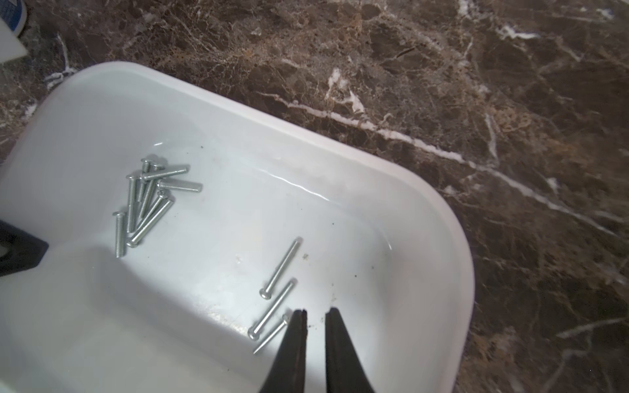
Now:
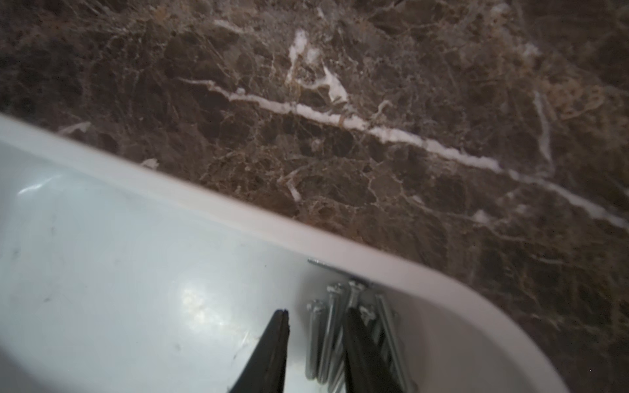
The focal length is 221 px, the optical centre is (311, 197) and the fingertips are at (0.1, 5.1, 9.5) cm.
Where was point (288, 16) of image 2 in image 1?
[329, 59]
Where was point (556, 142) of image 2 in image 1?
[499, 146]
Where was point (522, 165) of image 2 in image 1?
[478, 159]
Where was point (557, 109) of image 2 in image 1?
[500, 125]
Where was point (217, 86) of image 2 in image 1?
[280, 98]
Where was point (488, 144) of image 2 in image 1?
[455, 144]
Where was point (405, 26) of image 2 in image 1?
[403, 70]
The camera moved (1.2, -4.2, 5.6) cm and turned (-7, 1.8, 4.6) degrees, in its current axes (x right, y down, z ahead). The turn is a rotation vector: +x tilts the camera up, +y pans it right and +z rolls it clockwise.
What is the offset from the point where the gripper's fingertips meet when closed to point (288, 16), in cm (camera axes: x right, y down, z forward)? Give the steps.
In image 1: (329, 59)
Lens distortion: small, but non-square pixels can throw off triangulation
Depth ≈ 12.0 cm
Right of the camera ≈ -1.3 cm
Down from the camera ≈ -9.2 cm
Offset = (right, down, depth) − fingertips = (-1.3, -9.2, 12.0) − (0.1, 5.1, 9.5) = (-1.4, -14.3, 2.5) cm
Between the fingers? no
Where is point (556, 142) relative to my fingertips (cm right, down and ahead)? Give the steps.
In image 1: (499, 146)
Lens distortion: small
Without the rotation = (499, 146) rotated by (7, -1.8, -4.6) degrees = (489, 103)
Disparity in x = 489 − 556 = -67 px
Pixels from centre = 489 − 311 = 178 px
Depth = (focal length × move right − pixels from centre × move ahead) ÷ disparity = (221 × 1.2 − 178 × 5.6) ÷ (-67) = (265.2 − 996.8) ÷ (-67) = -731.6 ÷ (-67) = 10.9 cm
Right of the camera ≈ 12.1 cm
Down from the camera ≈ -2.5 cm
Offset = (right, down, depth) − fingertips = (12.1, -2.5, 10.9) − (0.1, 5.1, 9.5) = (12.0, -7.6, 1.4) cm
Between the fingers? no
